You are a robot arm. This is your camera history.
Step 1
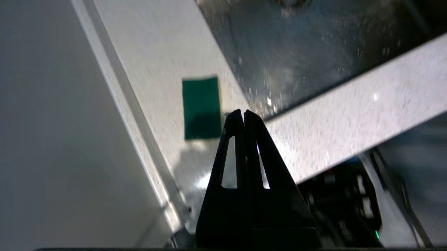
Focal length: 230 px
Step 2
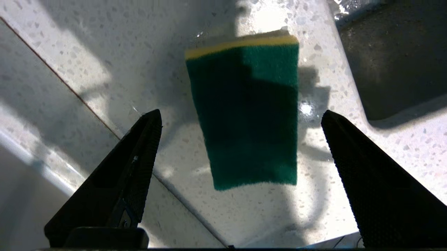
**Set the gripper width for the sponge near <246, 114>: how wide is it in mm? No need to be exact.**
57 mm.

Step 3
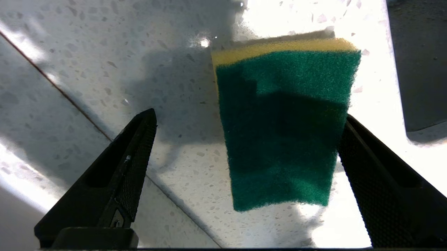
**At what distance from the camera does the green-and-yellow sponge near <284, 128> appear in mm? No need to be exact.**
112 mm.

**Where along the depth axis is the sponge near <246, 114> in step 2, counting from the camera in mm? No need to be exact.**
130 mm.

